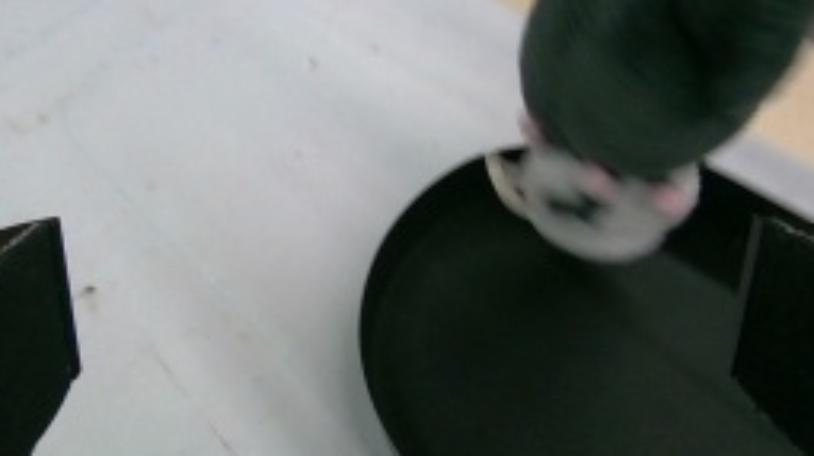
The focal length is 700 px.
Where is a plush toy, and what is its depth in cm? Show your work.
Position in the image: (675, 7)
Endpoints: (525, 35), (792, 57)
Apparent size = √((792 − 525)² + (57 − 35)²) = 268 px
Actual size ≈ 6.4 cm
Depth = focal length × actual size ÷ apparent size = 700 × 6.4 ÷ 268 = 16.7 cm
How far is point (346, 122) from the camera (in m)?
0.329
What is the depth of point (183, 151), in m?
0.335
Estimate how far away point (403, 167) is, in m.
0.307
